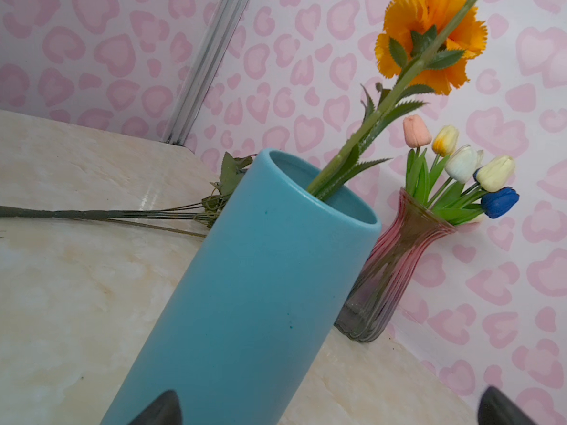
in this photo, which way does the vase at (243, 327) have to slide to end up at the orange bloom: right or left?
right
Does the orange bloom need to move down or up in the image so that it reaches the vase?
down
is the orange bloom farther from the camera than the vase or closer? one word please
farther
